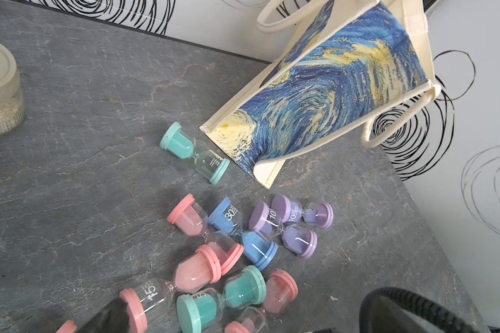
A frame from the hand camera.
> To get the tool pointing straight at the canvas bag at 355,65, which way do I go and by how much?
5.4 inches to the right, 1.5 inches up
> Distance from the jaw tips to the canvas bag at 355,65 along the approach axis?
11.3 inches
